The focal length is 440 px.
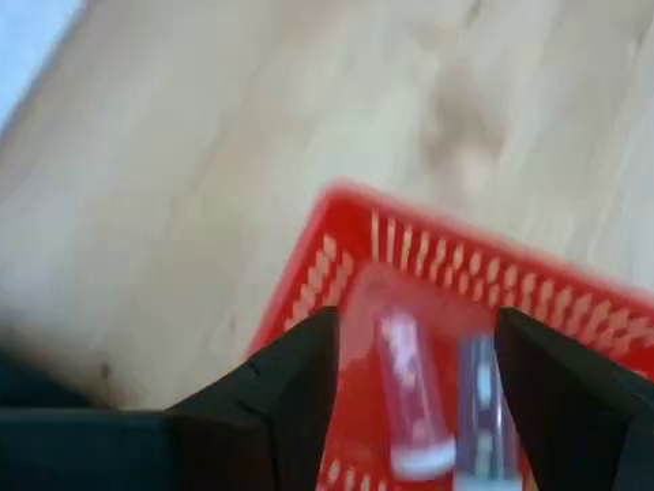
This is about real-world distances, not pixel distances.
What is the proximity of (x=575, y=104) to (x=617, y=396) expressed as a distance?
218 mm

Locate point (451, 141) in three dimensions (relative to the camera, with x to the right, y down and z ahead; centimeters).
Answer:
(6.6, -5.5, 22.8)

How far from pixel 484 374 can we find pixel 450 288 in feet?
0.145

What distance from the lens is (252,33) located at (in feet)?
0.798

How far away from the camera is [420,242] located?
0.618 feet

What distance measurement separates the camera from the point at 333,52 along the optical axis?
239mm

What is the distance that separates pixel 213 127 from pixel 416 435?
0.179m

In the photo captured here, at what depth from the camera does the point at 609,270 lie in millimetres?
212

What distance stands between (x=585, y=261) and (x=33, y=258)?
274mm

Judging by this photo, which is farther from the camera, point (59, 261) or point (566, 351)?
point (59, 261)

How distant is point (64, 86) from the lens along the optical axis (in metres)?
0.243

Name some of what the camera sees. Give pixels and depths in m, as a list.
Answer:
- slim tube [478, 389]: 0.186 m

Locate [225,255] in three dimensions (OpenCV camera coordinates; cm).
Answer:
(-4.9, 0.5, 22.3)

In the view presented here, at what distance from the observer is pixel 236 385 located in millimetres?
69

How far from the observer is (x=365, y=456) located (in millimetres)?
199

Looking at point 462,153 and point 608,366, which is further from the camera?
point 462,153

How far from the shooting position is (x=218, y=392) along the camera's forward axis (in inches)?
2.65
